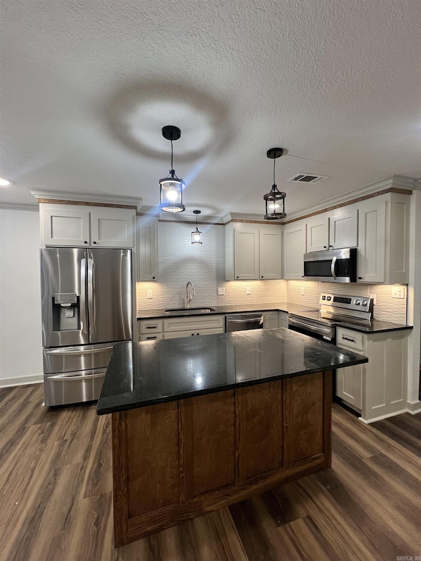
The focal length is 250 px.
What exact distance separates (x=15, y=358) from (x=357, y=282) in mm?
4524

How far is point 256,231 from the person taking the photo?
404 cm

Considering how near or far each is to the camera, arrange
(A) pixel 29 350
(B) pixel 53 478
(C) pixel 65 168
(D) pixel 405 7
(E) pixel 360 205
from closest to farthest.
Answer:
(D) pixel 405 7 < (B) pixel 53 478 < (C) pixel 65 168 < (E) pixel 360 205 < (A) pixel 29 350

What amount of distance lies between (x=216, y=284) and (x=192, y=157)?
2.53 m

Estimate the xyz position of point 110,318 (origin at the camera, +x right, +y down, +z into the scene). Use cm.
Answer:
(-120, 46, 296)

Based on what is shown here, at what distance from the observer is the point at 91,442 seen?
2.23 m

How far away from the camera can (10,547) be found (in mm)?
1358

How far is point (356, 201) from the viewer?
283 cm

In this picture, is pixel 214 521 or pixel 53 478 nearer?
pixel 214 521

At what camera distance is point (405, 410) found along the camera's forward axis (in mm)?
2668

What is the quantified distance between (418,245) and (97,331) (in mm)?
3641

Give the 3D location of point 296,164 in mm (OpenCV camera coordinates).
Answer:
(738, -996, 2117)

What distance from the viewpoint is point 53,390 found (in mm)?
2799

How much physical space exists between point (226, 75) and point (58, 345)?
9.81 feet

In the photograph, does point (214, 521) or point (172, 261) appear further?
point (172, 261)

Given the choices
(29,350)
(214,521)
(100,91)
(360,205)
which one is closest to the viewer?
(100,91)

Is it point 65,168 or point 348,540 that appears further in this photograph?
point 65,168

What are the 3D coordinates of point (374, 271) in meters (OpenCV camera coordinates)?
(1.75, -0.09, 2.63)

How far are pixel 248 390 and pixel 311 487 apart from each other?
2.96 ft

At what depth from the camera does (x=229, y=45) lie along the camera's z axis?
1001mm

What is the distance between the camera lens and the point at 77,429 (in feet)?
8.00

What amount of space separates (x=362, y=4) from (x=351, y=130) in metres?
0.86

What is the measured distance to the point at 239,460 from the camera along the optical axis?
1.56m
